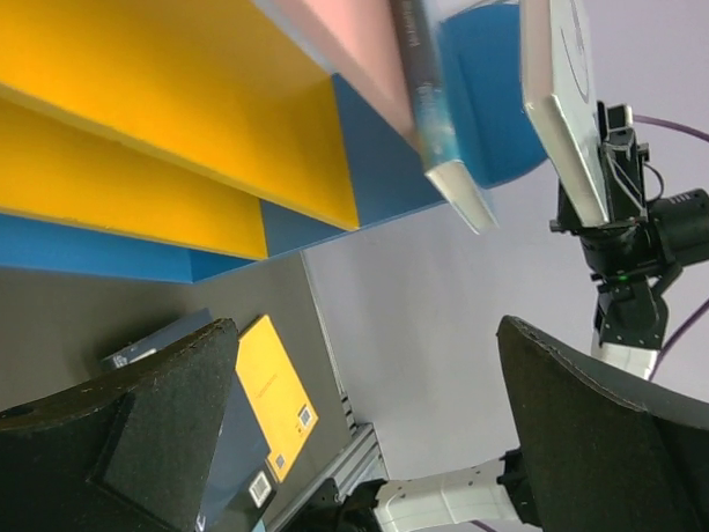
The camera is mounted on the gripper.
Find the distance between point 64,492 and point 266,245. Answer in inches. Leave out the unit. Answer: 20.6
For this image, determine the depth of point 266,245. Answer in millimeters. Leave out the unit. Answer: 583
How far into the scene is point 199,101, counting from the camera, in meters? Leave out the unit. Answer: 0.324
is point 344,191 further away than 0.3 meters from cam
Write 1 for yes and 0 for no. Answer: 1
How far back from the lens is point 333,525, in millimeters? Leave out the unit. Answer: 669
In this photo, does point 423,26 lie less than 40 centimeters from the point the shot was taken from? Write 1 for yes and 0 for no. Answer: 1
